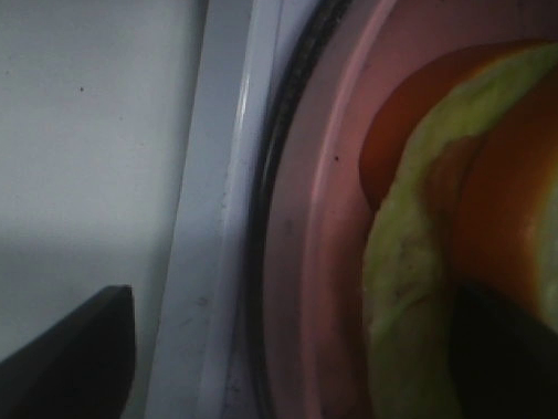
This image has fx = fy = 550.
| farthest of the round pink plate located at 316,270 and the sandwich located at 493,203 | sandwich |
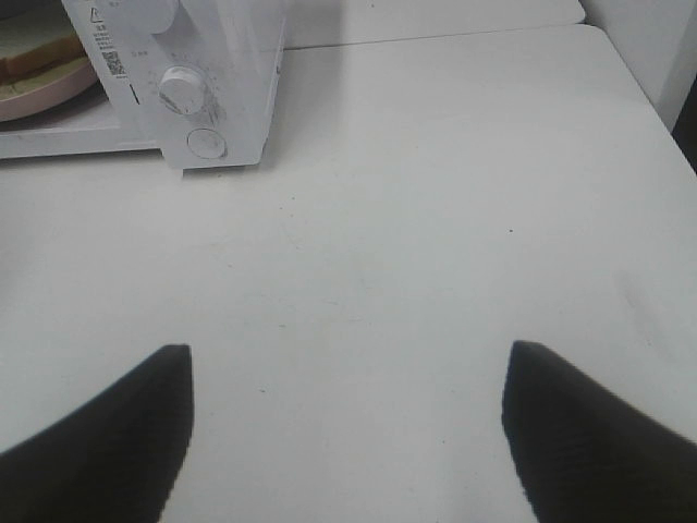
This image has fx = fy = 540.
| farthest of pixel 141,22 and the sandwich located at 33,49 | sandwich located at 33,49 |
